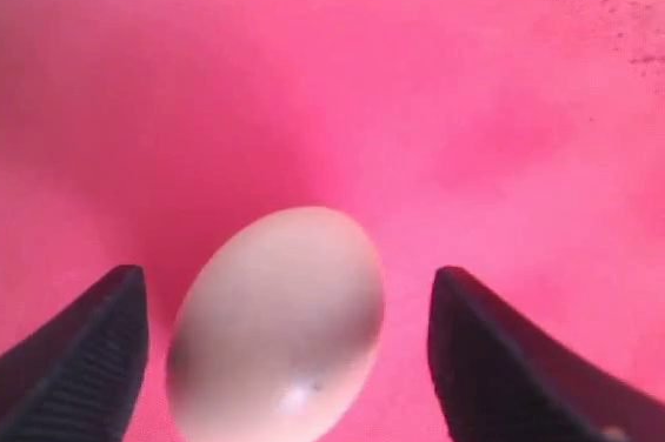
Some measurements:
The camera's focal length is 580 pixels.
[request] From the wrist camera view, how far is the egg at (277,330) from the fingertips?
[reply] That's about 1 cm.
